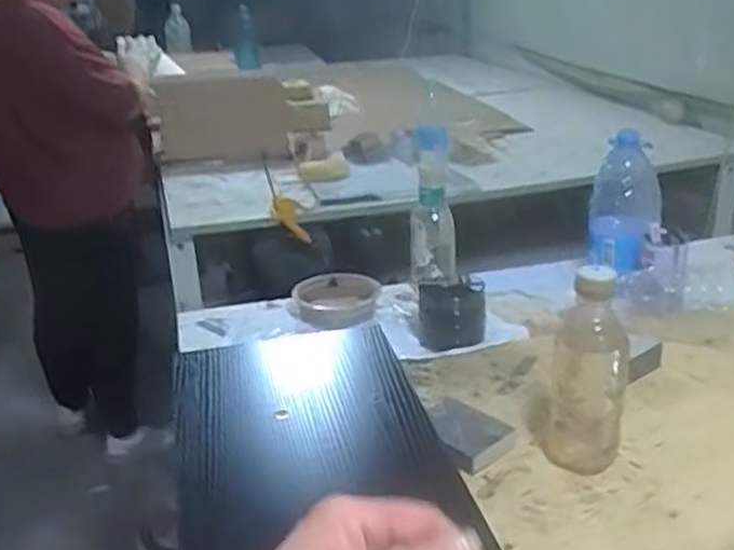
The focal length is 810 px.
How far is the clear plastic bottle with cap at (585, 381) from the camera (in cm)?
79.1
